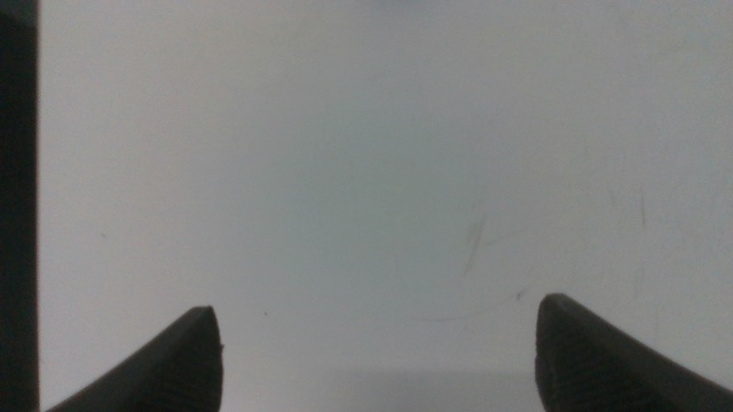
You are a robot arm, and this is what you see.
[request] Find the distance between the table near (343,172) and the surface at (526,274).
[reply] 0.12 metres
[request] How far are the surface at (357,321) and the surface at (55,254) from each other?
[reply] 0.19 metres
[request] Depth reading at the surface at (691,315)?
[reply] 0.30 metres
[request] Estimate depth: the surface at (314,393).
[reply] 0.31 metres
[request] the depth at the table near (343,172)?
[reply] 0.31 metres
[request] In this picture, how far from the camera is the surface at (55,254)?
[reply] 0.31 metres
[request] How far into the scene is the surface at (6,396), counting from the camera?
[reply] 0.31 metres
